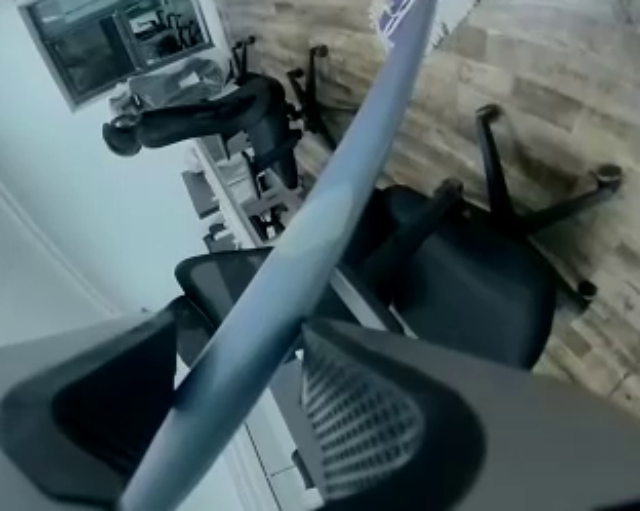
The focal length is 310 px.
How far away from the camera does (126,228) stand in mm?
3633

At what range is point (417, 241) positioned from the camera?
0.665m

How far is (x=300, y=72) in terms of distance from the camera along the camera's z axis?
5.971 ft

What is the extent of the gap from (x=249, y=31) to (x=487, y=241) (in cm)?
256.4

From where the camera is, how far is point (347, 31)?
1258 mm

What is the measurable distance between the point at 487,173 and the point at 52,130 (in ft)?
12.412

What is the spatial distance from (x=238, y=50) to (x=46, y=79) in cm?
209.1

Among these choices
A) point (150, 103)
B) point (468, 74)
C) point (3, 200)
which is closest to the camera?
point (468, 74)

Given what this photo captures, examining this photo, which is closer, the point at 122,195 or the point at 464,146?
the point at 464,146

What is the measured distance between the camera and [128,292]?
434.0 cm

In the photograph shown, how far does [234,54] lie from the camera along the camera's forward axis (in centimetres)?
246.5

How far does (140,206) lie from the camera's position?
3543 millimetres

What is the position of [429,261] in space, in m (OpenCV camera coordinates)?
(0.290, 0.022, 0.852)

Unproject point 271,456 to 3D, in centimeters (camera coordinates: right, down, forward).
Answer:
(-53.6, 288.6, 426.8)

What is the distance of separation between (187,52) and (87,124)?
4.908 feet

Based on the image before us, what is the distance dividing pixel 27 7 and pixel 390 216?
386.9 centimetres

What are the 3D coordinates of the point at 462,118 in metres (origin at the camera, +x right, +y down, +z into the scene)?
(0.549, -0.472, 1.072)

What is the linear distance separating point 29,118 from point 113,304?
124.78 inches

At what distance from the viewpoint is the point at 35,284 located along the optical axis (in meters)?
3.060

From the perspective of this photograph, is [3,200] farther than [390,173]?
Yes

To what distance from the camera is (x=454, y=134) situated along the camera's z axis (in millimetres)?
1154

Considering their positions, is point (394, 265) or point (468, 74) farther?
point (468, 74)

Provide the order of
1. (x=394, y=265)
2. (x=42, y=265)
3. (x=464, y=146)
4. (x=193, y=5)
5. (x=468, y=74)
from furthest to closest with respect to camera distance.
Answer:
(x=42, y=265) → (x=193, y=5) → (x=464, y=146) → (x=468, y=74) → (x=394, y=265)
